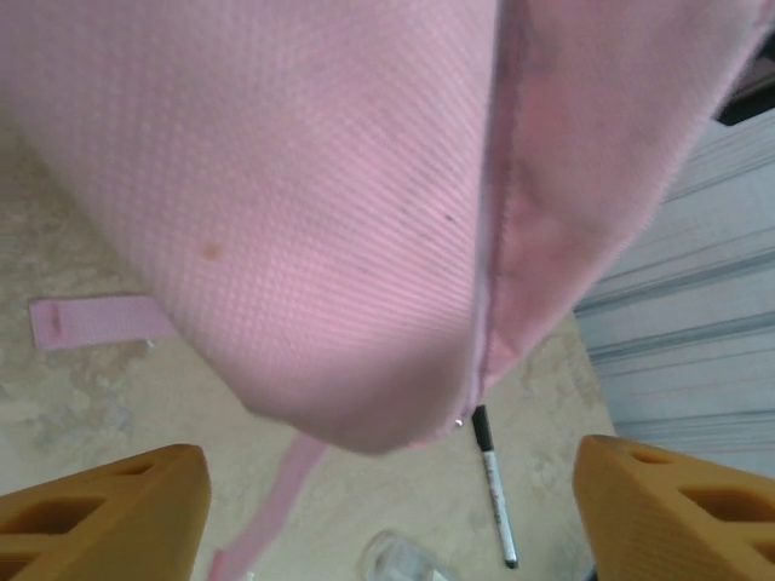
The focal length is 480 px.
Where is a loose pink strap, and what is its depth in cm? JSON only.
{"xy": [103, 320], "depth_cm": 26.2}
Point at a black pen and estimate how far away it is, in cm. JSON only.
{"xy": [495, 485], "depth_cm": 43.5}
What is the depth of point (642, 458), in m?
0.08
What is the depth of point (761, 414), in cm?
58.4
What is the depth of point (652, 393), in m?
0.67
